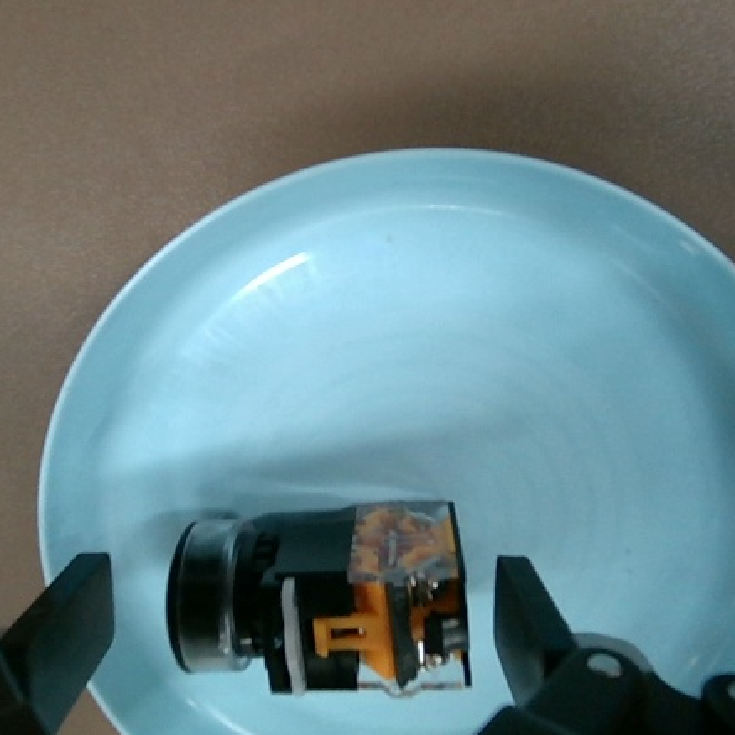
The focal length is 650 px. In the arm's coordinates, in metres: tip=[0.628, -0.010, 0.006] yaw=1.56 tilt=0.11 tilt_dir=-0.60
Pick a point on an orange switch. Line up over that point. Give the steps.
Orange switch: pixel (338, 604)
Spot straight below the gripper: (303, 592)
Offset right in the picture ≈ 0.011 m
Offset up in the picture ≈ 0.012 m
Picture right, in the arm's axes = (cos(yaw), sin(yaw)) = (cos(1.56), sin(1.56)) = (0.011, 1.000)
Picture up, in the arm's axes = (-sin(yaw), cos(yaw)) = (-1.000, 0.011)
Move = offset right × picture right + offset up × picture up = 0.011 × (0.011, 1.000) + 0.012 × (-1.000, 0.011) = (-0.012, 0.011) m
Goal = tip + move = (0.628, -0.010) + (-0.012, 0.011) = (0.616, 0.001) m
Distance to move = √((-0.012)² + 0.011²) = 0.016 m
Lined up before the move (within 0.02 m)? 0.016 < 0.02, so yes
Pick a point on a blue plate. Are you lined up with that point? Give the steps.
Blue plate: pixel (593, 373)
Spot straight below the gripper: (303, 592)
Offset right in the picture ≈ 0.069 m
Offset up in the picture ≈ 0.056 m
Picture right, in the arm's axes = (cos(yaw), sin(yaw)) = (cos(1.56), sin(1.56)) = (0.011, 1.000)
Picture up, in the arm's axes = (-sin(yaw), cos(yaw)) = (-1.000, 0.011)
Move = offset right × picture right + offset up × picture up = 0.069 × (0.011, 1.000) + 0.056 × (-1.000, 0.011) = (-0.055, 0.070) m
Goal = tip + move = (0.628, -0.010) + (-0.055, 0.070) = (0.573, 0.060) m
Distance to move = √((-0.055)² + 0.070²) = 0.089 m
Lined up (within 0.02 m)? 0.089 ≥ 0.02, so no
